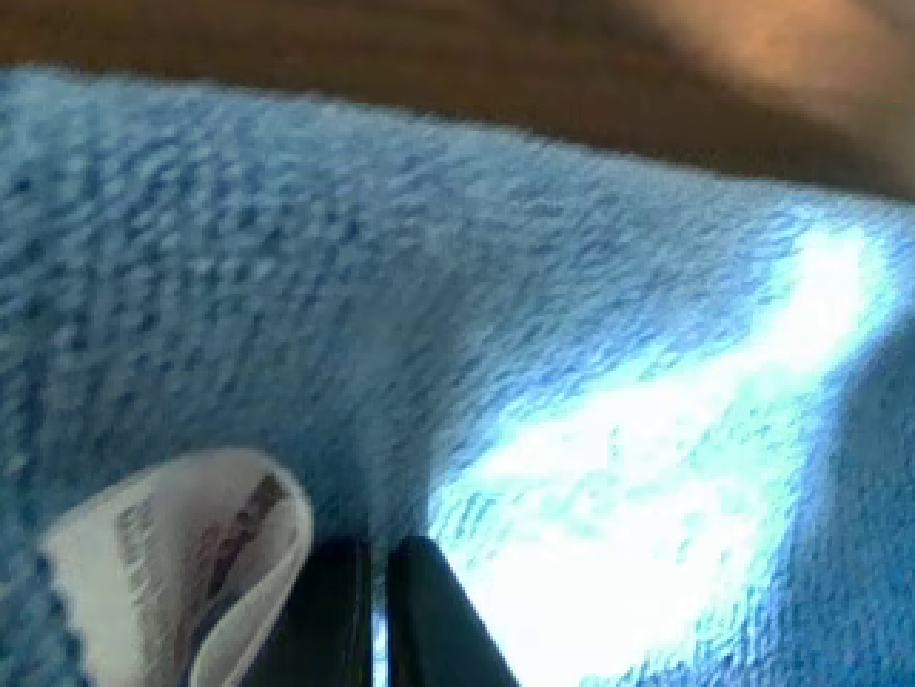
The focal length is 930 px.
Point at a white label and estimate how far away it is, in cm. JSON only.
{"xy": [181, 545], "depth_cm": 8.3}
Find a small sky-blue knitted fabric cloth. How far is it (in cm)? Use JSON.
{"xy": [816, 446], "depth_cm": 12.7}
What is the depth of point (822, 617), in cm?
13.3
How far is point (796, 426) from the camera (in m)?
0.123
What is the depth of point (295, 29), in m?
0.079
